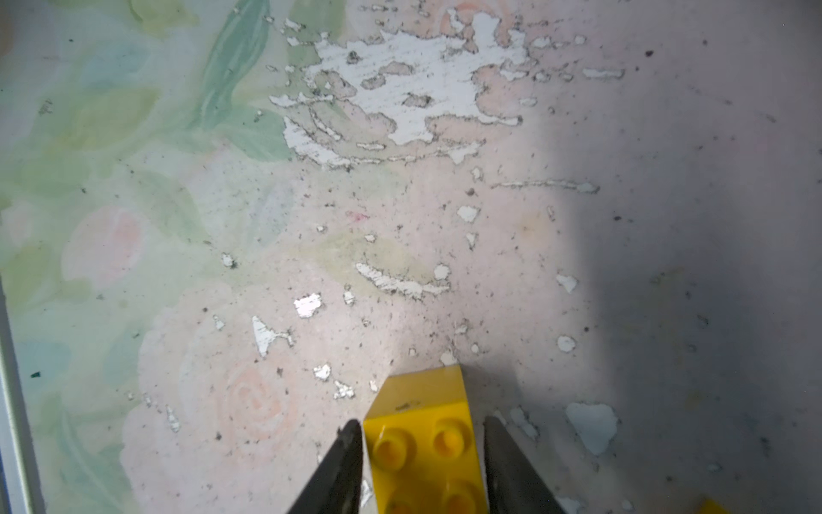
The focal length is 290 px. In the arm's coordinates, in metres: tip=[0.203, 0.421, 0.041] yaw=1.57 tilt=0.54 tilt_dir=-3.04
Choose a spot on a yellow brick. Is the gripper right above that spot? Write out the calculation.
Yellow brick: pixel (423, 440)
Going straight down, the gripper lands at: (417, 431)
Gap right in the picture ≈ 0.003 m
Gap up in the picture ≈ 0.005 m (measured parallel to the ground, though from here the point appears below the landing spot)
Picture right, in the arm's axes = (cos(yaw), sin(yaw)) = (cos(1.57), sin(1.57)) = (0.001, 1.000)
Picture up, in the arm's axes = (-sin(yaw), cos(yaw)) = (-1.000, 0.001)
Move = gap right * picture right + gap up * picture up = 0.003 * (0.001, 1.000) + 0.005 * (-1.000, 0.001) = (-0.005, 0.003) m
Target = tip + move = (0.203, 0.421) + (-0.005, 0.003) = (0.198, 0.424) m
Distance to move = sqrt((-0.005)^2 + 0.003^2) = 0.006 m
Lined up (within 0.02 m)? 0.006 < 0.02, so yes
